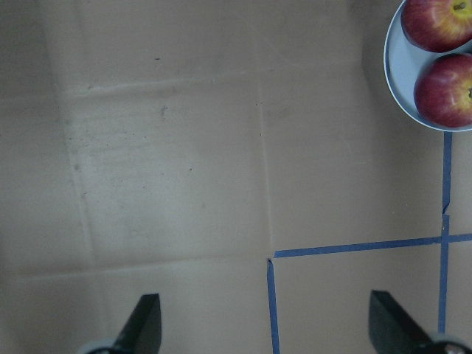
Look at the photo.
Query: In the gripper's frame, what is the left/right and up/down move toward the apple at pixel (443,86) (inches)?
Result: Shift 7.9 inches to the right and 5.2 inches up.
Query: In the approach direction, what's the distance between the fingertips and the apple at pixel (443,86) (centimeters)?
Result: Approx. 21.0 centimeters.
